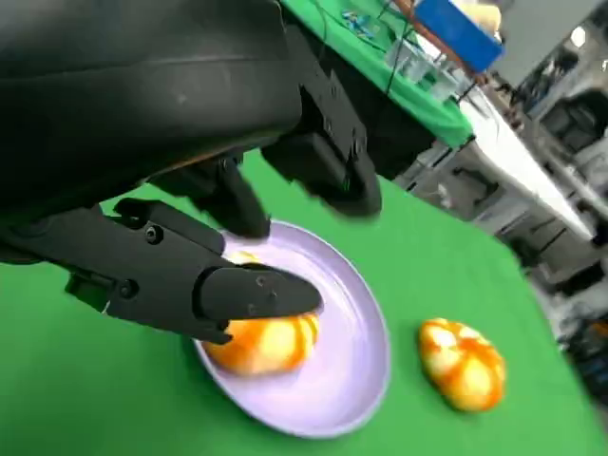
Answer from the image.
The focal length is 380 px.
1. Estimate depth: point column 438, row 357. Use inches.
approx. 15 in
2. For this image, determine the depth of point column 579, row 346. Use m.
approx. 2.21 m
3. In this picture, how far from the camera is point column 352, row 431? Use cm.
approx. 30 cm
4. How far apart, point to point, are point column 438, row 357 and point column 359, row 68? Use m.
approx. 0.69 m
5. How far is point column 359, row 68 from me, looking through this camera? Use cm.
approx. 86 cm
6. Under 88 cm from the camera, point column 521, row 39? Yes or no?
no
